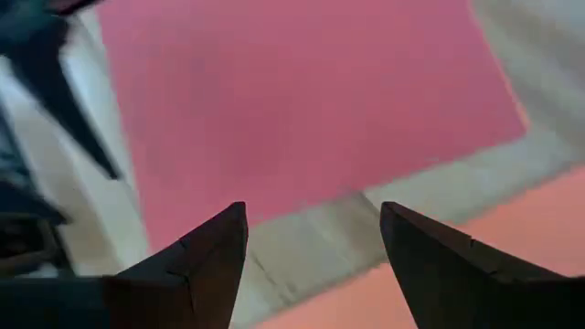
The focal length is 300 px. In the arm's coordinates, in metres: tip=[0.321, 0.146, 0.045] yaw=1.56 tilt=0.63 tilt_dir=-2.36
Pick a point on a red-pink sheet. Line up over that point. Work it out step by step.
Red-pink sheet: at (297, 100)
Where the gripper would land: (354, 208)
Error right in the image ≈ -0.030 m
Error up in the image ≈ 0.059 m
Image right, in the arm's axes = (cos(yaw), sin(yaw)) = (cos(1.56), sin(1.56)) = (0.011, 1.000)
Image up, in the arm's axes = (-sin(yaw), cos(yaw)) = (-1.000, 0.011)
Move = error right × image right + error up × image up = -0.030 × (0.011, 1.000) + 0.059 × (-1.000, 0.011) = (-0.059, -0.029) m
Goal = tip + move = (0.321, 0.146) + (-0.059, -0.029) = (0.262, 0.117) m
Length of the move = √((-0.059)² + (-0.029)²) = 0.066 m
Lined up already (within 0.02 m)? 0.066 ≥ 0.02, so no
